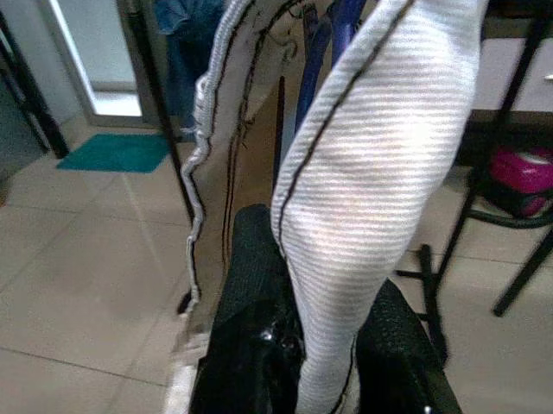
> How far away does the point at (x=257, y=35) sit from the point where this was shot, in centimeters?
9.2
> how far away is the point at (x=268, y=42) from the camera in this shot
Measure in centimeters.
9.8
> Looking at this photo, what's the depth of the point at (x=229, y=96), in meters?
0.102
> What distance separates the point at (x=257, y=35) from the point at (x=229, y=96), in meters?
0.019
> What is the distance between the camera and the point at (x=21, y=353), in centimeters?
90.8
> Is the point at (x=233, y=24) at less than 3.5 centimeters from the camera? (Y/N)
N.
